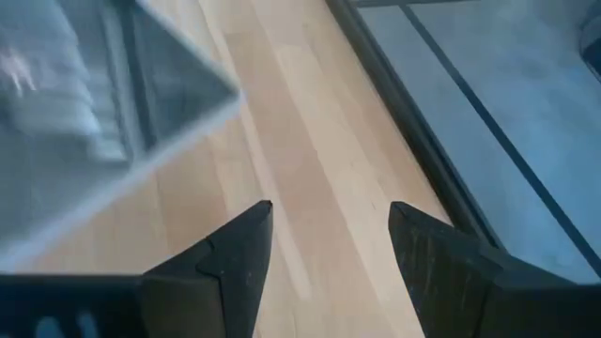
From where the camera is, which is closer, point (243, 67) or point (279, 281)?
point (279, 281)

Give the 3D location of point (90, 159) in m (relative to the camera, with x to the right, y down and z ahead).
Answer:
(-0.172, -0.009, 0.247)

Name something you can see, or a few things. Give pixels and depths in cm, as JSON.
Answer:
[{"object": "case", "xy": [104, 123], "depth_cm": 26.3}]

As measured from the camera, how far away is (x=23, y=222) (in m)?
0.217

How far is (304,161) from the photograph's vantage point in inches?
11.15

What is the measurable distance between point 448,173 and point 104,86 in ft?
1.091

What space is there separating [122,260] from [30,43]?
0.761ft

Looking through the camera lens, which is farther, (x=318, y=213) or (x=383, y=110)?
(x=383, y=110)

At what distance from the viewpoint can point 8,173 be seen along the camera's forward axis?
0.230 m

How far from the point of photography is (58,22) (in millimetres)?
301

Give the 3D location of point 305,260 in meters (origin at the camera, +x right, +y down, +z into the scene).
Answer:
(0.003, 0.072, 0.243)

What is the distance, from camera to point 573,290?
1.62 inches

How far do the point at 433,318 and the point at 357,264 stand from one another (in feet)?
0.579

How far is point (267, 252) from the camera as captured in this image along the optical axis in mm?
103

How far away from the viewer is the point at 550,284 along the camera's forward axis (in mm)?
54

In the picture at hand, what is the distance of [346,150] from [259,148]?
8.4 cm

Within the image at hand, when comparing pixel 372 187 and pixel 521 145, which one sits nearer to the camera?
pixel 372 187

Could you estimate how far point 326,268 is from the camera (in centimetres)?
24.3
